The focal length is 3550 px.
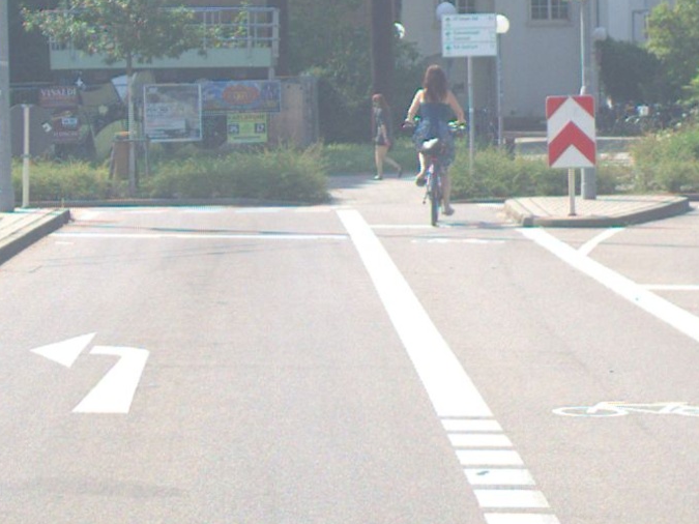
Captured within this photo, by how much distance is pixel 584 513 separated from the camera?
41.7ft

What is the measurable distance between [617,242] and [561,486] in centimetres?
1937

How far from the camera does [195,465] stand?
14045 mm

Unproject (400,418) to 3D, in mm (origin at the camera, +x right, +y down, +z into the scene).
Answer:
(228, 704, 16075)

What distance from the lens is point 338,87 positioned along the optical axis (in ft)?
250

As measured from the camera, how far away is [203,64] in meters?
76.0

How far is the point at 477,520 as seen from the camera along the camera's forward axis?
1241 centimetres

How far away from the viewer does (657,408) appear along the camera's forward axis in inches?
659

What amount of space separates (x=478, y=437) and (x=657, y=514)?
2.51m

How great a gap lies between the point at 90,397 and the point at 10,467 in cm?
324

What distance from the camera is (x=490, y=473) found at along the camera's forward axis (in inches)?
544

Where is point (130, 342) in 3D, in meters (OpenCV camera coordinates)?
(-1.23, 0.45, 20.04)

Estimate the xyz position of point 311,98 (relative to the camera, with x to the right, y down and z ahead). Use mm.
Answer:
(-817, -3480, 76316)

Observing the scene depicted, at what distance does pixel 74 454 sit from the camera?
47.1ft

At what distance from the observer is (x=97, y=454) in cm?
1438
